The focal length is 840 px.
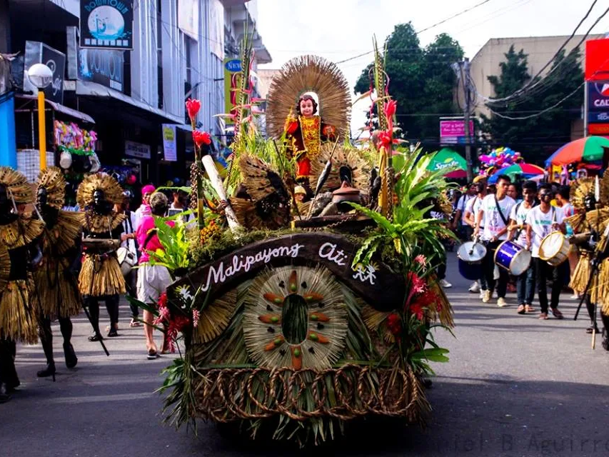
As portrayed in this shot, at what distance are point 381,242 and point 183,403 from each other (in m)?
1.74

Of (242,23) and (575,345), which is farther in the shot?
(242,23)

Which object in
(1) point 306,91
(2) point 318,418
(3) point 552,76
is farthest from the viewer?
(3) point 552,76

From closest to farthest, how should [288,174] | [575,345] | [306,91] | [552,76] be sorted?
1. [288,174]
2. [306,91]
3. [575,345]
4. [552,76]

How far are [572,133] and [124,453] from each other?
5056cm

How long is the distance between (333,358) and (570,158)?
15362mm

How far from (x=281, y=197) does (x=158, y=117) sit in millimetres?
20885

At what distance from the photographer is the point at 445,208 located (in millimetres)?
7858

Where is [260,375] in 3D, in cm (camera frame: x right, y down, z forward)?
(-30, 98, 560)

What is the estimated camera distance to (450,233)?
6.05 metres

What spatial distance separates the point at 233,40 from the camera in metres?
53.8

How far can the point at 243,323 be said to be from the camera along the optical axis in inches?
224

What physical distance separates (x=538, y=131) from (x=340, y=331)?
48476mm

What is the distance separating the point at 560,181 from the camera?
24958mm

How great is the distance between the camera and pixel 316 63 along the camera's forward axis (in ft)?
27.4

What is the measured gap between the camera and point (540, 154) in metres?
52.1

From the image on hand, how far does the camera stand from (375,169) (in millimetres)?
6659

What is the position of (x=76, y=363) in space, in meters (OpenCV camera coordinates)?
(-2.47, 1.45, 9.07)

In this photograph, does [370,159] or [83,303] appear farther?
[83,303]

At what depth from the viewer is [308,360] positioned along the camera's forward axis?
559cm

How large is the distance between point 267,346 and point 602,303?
175 inches

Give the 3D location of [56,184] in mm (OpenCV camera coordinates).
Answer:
(-2569, -455, 8707)

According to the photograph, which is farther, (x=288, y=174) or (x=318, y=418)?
(x=288, y=174)
